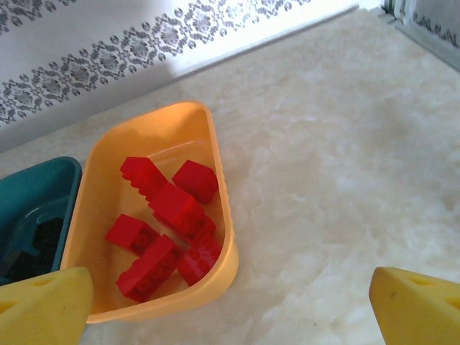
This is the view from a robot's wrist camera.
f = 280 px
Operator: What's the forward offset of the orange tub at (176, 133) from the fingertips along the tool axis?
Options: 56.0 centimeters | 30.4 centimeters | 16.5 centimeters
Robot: 30.4 centimeters
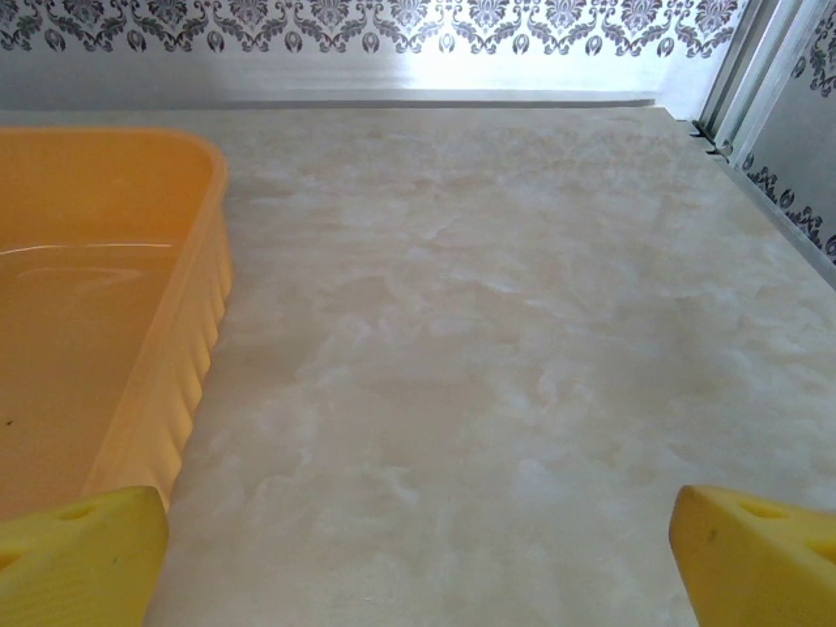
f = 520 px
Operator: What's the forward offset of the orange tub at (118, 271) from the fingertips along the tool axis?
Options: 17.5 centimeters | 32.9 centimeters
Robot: 17.5 centimeters
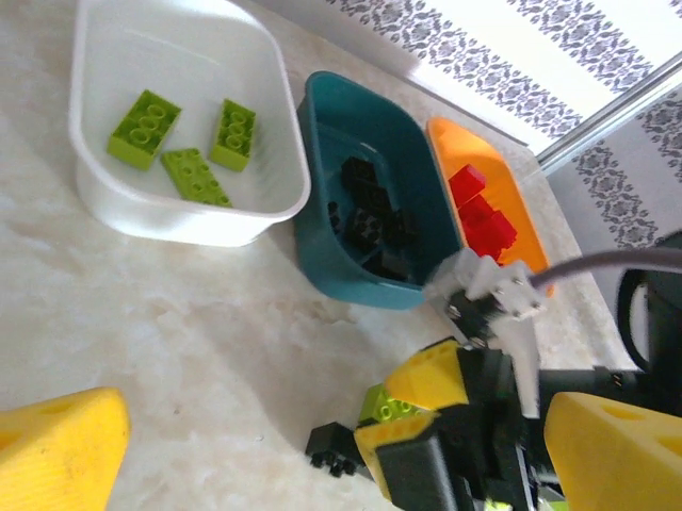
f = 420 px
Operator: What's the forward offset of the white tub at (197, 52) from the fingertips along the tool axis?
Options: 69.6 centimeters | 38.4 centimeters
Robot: 38.4 centimeters
